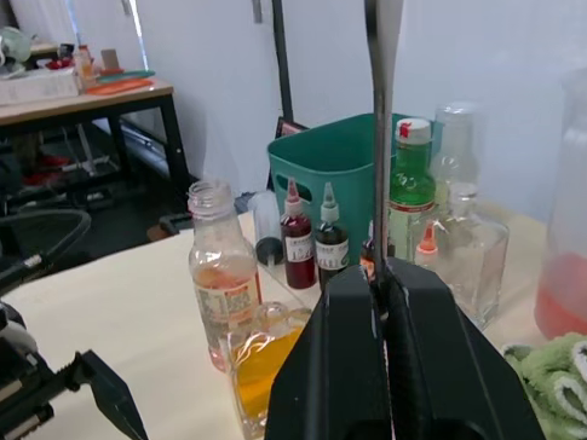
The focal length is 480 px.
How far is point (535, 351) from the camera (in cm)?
42.2
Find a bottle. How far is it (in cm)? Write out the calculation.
Location: (223, 262)
Edge pixels: (193, 280), (255, 265)
Span in the image = √((255 - 193)² + (280 - 265)²) = 64 px
Physical span ≈ 6.0 cm
Depth = focal length × physical span / span in the image = 480 × 6.0 / 64 = 45.0 cm
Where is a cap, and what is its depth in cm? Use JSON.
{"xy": [414, 131], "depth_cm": 54.0}
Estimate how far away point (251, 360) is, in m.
0.400
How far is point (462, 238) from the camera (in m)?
0.473
